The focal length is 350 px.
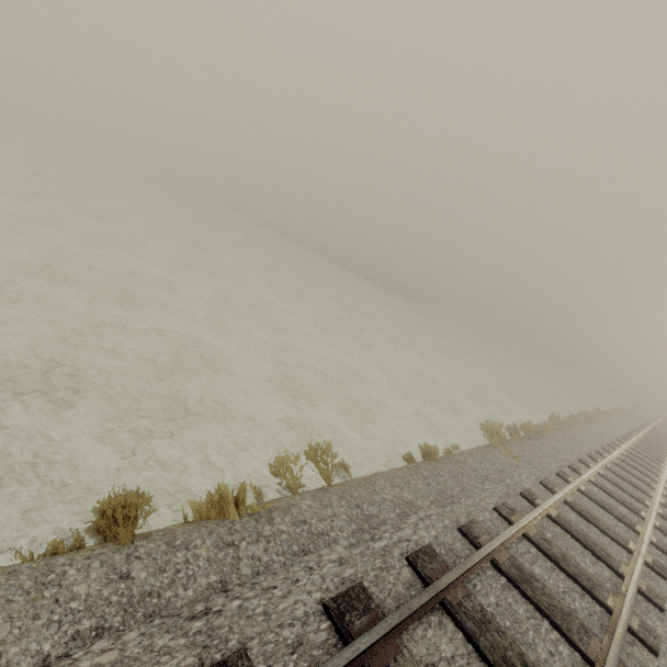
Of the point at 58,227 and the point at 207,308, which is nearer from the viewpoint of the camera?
the point at 207,308

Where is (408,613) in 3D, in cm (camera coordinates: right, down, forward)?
(74, 274, 347)

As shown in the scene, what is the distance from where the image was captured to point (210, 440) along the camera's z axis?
681 cm

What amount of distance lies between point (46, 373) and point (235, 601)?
19.2ft

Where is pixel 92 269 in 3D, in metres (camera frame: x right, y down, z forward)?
(-8.18, -2.19, 12.04)

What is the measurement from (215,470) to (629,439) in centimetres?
2246

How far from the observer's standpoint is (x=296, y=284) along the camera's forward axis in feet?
80.4

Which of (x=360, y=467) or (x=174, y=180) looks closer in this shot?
(x=360, y=467)

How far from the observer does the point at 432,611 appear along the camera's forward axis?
3.91 m

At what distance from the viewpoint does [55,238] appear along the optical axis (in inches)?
517

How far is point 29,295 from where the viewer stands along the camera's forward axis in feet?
29.0

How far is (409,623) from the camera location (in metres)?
3.56

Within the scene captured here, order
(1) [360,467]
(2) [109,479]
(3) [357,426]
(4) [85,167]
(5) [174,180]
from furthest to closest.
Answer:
(5) [174,180]
(4) [85,167]
(3) [357,426]
(1) [360,467]
(2) [109,479]

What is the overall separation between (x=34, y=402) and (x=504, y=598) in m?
7.60

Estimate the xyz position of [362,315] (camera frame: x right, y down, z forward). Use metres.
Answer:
(2.02, -1.27, 24.12)

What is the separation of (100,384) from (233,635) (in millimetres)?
5730

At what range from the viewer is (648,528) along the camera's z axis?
8.04 meters

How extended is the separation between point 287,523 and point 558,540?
528 centimetres

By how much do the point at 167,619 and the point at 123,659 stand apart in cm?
41

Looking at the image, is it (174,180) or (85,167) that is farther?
(174,180)

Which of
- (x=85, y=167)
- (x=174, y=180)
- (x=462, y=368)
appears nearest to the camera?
(x=462, y=368)

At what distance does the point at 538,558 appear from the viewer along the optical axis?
560 cm

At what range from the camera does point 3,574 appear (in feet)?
9.40
